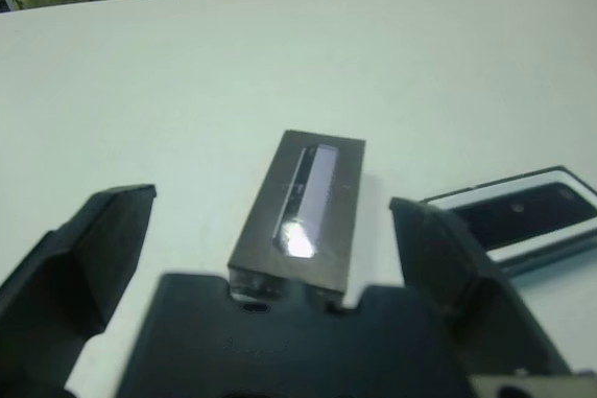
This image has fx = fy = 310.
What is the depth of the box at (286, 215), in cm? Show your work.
True size ≈ 5.3 cm
Edge pixels: (250, 211), (354, 225)
Apparent size = sqrt((354 - 250)^2 + (225 - 211)^2) = 105 px
Distance from the camera = focal length * true size / apparent size = 310 * 5.3 / 105 = 15.6 cm
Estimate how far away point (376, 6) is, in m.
0.434
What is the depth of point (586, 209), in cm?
16.9
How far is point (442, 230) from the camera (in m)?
0.084
